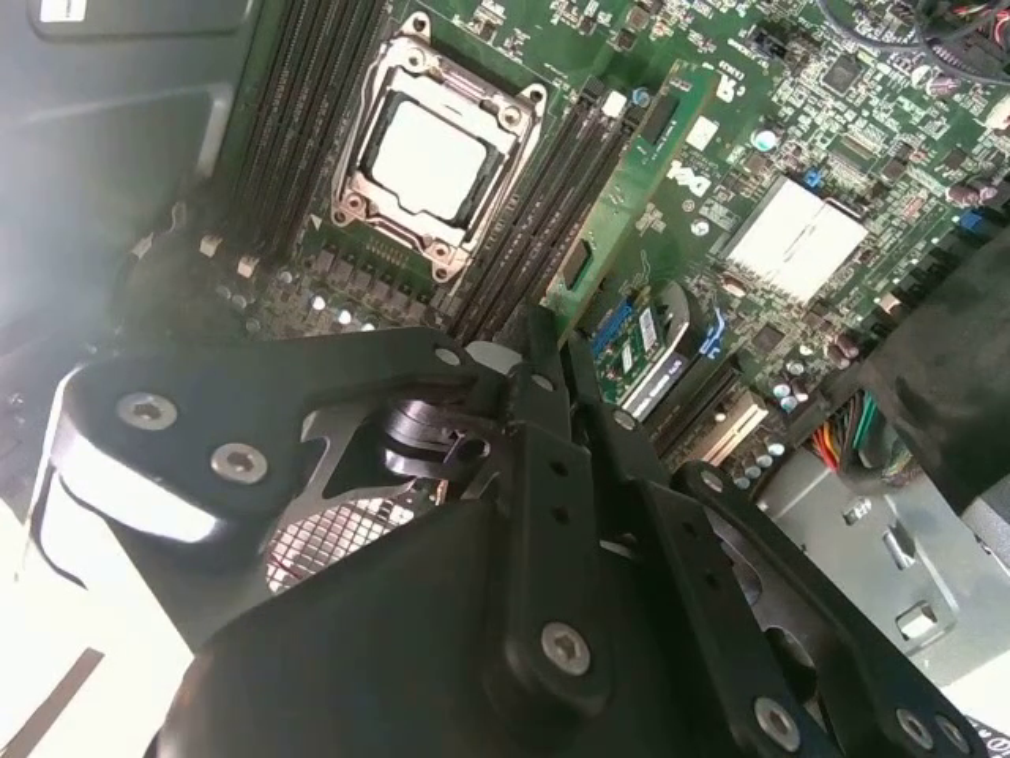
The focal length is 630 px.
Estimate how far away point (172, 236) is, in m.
0.298
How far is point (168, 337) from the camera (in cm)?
33.0
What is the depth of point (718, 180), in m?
0.274
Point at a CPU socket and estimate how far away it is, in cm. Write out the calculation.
Location: (439, 146)
Opposite edges: (361, 108), (510, 192)
Apparent size = √((510 − 361)² + (192 − 108)²) = 171 px
Real size ≈ 7.5 cm
Depth = focal length × real size ÷ apparent size = 630 × 7.5 ÷ 171 = 27.6 cm
